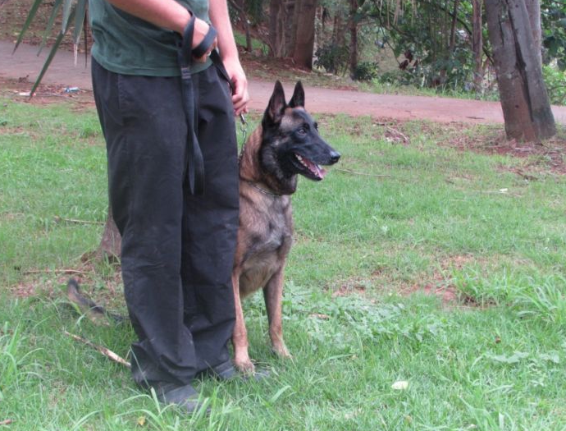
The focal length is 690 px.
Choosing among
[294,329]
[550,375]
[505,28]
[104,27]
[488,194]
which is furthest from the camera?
[505,28]

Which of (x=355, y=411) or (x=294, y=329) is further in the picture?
(x=294, y=329)

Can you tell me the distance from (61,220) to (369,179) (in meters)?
2.83

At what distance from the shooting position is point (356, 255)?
4619mm

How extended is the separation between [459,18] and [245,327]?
46.7ft

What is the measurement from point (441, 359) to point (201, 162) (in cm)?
141

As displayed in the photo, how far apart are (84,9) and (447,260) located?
274cm

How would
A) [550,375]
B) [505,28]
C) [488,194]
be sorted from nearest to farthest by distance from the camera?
[550,375] < [488,194] < [505,28]

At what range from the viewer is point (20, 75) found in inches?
419

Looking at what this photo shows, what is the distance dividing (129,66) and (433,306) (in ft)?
7.28

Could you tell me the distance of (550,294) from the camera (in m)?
3.70

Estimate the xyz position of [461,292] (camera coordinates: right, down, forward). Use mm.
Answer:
(1049, 453, 4027)

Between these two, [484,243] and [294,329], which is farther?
[484,243]

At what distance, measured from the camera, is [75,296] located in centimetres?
359

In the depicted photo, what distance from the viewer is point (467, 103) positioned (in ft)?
37.8

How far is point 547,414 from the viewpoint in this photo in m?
2.64

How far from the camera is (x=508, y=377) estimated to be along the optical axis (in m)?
2.94

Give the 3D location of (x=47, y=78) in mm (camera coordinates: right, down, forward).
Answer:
(-3565, -2070, 10487)

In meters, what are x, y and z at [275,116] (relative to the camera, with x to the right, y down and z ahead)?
(-0.04, -0.46, 3.21)

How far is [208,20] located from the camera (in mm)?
2742

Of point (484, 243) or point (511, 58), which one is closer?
point (484, 243)

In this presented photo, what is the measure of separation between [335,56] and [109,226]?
45.8ft

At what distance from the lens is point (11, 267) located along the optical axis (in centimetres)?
414
